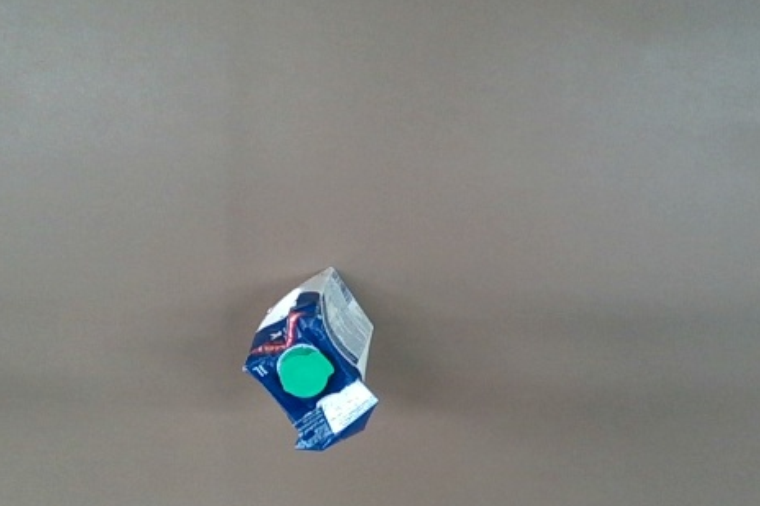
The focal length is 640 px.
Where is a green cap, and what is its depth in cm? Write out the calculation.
Location: (305, 369)
Edge pixels: (284, 352), (321, 389)
Span in the image = sqrt((321 - 284)**2 + (389 - 352)**2) = 52 px
True span ~ 3.3 cm
Distance = focal length * true span / span in the image = 640 * 3.3 / 52 = 40.6 cm
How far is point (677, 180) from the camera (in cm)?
56.1
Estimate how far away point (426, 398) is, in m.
0.609
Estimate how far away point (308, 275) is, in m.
0.582
